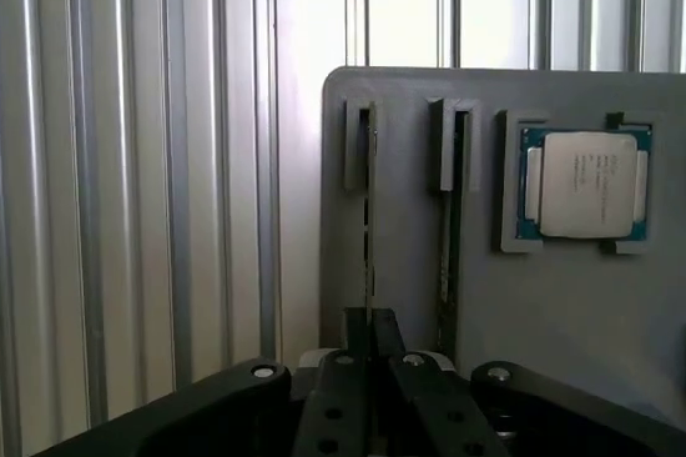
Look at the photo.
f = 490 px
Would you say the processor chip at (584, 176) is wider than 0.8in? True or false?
true
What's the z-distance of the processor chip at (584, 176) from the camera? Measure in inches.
7.6
